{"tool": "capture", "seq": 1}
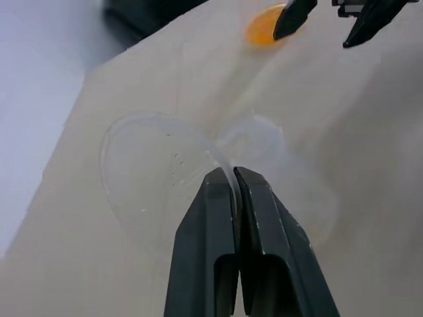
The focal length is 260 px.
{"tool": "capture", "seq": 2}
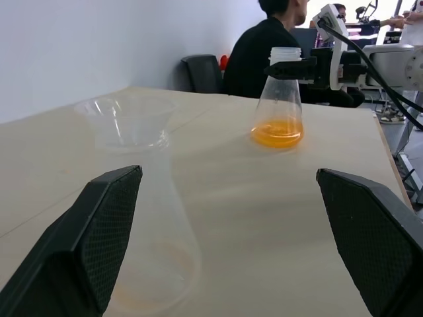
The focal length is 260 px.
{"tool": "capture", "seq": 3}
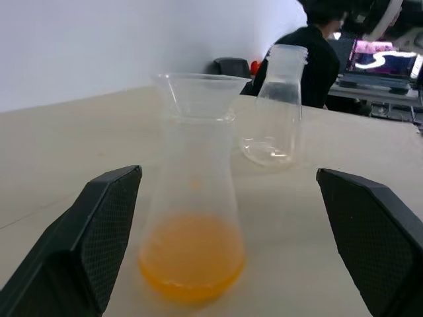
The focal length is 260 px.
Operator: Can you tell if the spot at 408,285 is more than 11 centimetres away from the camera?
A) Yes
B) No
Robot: B
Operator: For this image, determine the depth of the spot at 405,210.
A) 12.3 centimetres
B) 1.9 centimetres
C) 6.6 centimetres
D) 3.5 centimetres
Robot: C
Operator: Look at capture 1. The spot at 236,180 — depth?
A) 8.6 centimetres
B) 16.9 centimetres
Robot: A
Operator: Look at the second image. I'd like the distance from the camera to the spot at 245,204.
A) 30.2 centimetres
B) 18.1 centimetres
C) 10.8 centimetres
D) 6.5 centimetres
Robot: A
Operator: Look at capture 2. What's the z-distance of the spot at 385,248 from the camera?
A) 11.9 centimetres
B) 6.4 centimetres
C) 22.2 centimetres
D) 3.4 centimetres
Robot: B
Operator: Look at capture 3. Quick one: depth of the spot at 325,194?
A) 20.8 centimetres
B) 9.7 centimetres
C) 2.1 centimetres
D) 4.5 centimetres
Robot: B
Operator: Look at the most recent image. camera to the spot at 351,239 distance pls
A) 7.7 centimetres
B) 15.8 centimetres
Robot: A
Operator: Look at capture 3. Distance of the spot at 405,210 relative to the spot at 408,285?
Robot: 1.8 centimetres
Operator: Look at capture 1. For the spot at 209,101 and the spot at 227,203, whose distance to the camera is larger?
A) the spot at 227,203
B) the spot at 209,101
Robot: B
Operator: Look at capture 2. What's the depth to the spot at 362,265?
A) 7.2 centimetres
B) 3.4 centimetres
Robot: A
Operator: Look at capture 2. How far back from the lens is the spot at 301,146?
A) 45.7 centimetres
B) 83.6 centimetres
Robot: A
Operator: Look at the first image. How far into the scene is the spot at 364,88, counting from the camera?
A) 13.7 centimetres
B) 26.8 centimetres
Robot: B
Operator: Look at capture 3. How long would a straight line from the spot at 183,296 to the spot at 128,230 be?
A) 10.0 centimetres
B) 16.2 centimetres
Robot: A
